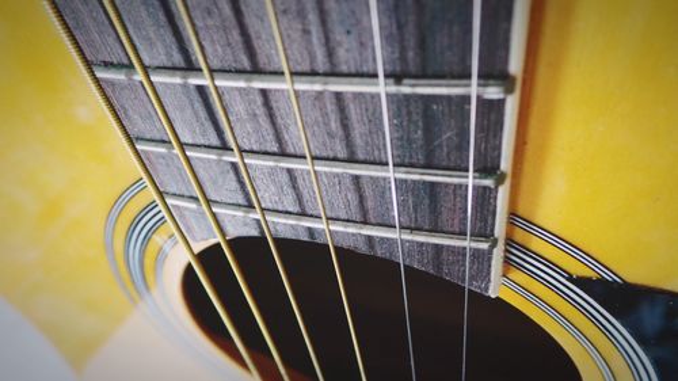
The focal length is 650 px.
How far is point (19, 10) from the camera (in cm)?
10.7
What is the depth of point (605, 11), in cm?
7.6
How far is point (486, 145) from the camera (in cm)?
8.7
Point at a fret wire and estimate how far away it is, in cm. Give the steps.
Pixel: (312, 82)
Endpoints: (96, 73), (507, 90)
Span in the image = √((507 − 96)² + (90 − 73)²) = 411 px
Real span ≈ 5.4 cm
Depth = focal length × real span ÷ span in the image = 650 × 5.4 ÷ 411 = 8.5 cm
